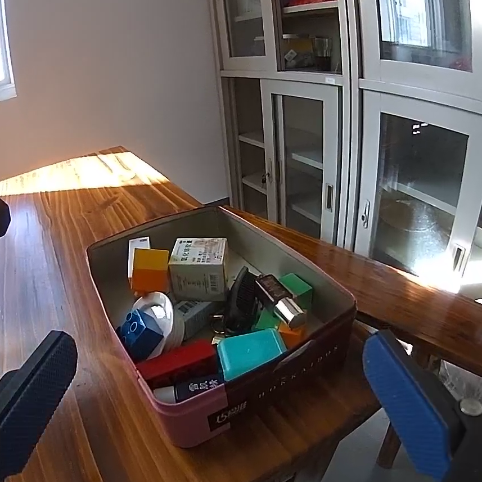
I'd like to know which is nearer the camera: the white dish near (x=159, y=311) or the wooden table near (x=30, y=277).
The white dish is closer.
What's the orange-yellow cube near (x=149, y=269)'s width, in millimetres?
Around 32 millimetres across.
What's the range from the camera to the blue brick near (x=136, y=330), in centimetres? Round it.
Roughly 26 centimetres from the viewpoint.
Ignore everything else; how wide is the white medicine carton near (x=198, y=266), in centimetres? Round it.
Approximately 5 centimetres.
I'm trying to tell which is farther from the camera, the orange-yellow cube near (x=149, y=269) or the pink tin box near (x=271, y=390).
The orange-yellow cube is the farther one.
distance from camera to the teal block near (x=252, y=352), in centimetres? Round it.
About 24 centimetres from the camera.
